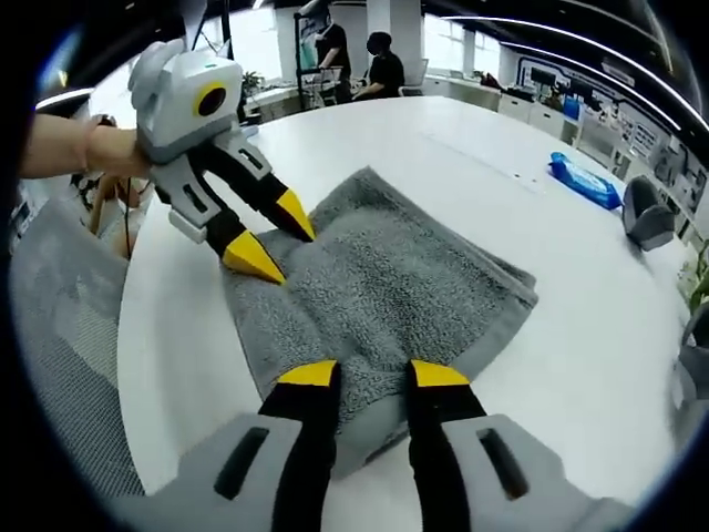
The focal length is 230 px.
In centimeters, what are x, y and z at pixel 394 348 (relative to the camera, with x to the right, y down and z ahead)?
(1.5, 4.9, 12.1)

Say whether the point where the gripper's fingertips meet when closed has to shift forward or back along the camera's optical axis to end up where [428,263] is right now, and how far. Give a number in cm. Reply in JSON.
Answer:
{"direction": "forward", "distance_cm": 2.7}

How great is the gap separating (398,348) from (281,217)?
0.449ft

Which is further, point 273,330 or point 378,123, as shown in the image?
point 378,123

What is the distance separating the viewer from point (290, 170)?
1.079 feet

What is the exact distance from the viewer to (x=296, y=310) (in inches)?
5.68

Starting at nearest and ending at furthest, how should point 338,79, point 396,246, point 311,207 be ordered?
point 396,246, point 311,207, point 338,79

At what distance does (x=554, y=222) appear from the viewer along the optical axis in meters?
0.228

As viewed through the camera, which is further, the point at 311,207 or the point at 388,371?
the point at 311,207

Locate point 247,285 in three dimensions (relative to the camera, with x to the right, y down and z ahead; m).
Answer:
(-0.089, 0.020, 0.158)

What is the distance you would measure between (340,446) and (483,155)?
0.449 metres

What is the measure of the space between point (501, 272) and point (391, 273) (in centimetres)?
7.3

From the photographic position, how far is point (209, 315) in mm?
161

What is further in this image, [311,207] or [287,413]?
[311,207]

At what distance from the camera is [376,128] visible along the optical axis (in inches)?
18.17

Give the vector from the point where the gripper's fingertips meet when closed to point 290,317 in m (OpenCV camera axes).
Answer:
(-0.059, -0.018, 0.012)

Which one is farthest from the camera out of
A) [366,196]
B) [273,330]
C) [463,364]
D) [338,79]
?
[338,79]

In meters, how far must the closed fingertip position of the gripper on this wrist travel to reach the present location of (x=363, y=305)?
0.033

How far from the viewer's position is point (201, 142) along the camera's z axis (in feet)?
0.414

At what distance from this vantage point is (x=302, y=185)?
11.46 inches

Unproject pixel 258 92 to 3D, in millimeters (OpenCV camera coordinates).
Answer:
(-1349, -2076, 2136)

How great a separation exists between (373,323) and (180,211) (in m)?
0.145

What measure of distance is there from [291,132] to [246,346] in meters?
0.520

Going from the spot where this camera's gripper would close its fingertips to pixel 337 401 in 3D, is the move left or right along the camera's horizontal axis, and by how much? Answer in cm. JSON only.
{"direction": "left", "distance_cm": 2.5}

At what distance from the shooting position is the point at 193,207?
0.400 feet

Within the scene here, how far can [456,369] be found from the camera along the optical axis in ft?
0.357

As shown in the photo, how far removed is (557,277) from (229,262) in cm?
28.2
